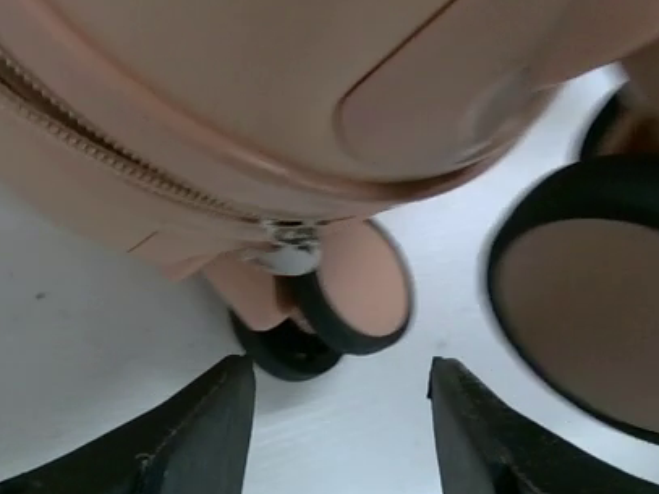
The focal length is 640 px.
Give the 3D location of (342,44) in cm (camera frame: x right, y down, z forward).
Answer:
(0.2, -2.9, 9.4)

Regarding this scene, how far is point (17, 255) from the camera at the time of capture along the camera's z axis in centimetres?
22.1

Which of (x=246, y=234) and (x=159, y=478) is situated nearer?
(x=159, y=478)

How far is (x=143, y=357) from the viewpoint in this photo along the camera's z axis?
0.235 m

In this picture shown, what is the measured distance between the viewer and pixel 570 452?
0.085m

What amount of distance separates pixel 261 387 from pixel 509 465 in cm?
18.5

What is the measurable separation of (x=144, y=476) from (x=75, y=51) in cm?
6.9

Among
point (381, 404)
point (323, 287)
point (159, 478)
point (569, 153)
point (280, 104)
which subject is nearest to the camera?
point (159, 478)

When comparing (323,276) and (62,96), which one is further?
(323,276)

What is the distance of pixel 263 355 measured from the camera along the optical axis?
0.241 m

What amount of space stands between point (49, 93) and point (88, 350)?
12.9cm

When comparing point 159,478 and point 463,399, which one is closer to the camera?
point 159,478

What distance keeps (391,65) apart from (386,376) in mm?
212

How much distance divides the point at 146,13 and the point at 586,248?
8.4cm

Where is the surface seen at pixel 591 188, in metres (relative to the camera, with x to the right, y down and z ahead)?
(0.046, -0.010, 0.110)

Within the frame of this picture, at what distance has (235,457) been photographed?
128 mm

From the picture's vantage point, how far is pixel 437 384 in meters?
0.137

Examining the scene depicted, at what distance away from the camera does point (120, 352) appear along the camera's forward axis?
23.1 centimetres

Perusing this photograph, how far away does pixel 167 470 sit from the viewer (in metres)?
0.085

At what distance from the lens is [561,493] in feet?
0.222

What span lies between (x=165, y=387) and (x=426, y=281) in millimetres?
140

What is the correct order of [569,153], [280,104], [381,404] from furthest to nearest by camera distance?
[569,153], [381,404], [280,104]

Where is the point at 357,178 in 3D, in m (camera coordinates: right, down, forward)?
(0.006, -0.013, 0.126)
